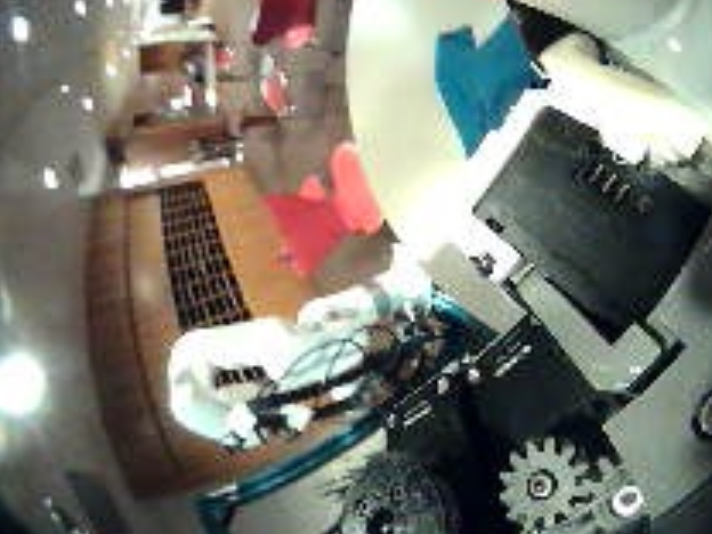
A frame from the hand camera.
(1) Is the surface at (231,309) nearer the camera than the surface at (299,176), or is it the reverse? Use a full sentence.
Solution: Comparing the surface at (231,309) and the surface at (299,176), the smaller distance from the camera belongs to the surface at (299,176).
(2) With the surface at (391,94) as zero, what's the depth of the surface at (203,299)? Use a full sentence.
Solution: From the camera, the surface at (203,299) is more distant than the surface at (391,94) by 2.74 m.
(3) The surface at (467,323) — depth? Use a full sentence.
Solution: Seen from the camera, the surface at (467,323) lies at a depth of 0.64 m.
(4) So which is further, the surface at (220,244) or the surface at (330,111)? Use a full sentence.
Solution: In terms of distance to the camera, between the surface at (220,244) and the surface at (330,111) the larger belongs to the surface at (220,244).
